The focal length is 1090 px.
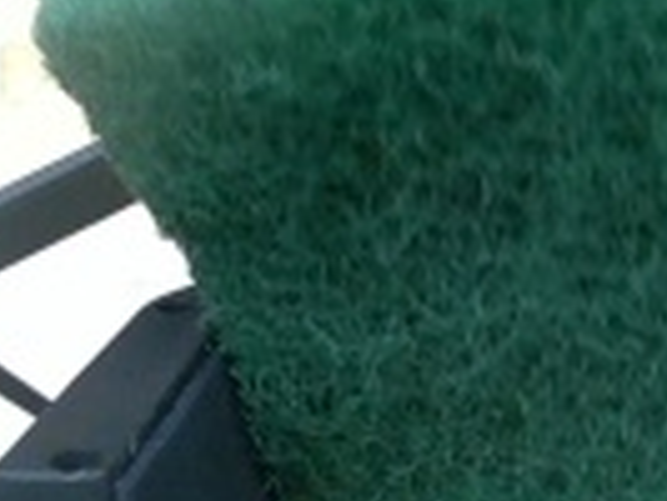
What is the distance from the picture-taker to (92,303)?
21.8 cm

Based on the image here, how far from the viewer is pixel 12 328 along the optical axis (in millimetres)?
217

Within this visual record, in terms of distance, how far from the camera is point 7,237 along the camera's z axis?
4.25 inches

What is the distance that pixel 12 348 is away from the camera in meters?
0.216

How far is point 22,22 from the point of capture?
0.804ft

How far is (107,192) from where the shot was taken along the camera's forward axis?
9.5 cm

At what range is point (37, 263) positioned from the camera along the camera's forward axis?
0.222 m

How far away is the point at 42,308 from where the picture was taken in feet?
0.716

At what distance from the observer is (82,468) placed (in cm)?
7.2
